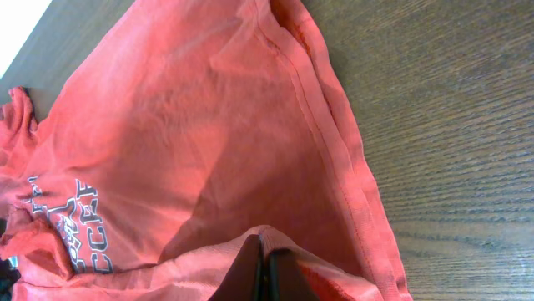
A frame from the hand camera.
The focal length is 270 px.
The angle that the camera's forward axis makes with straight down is 31°.
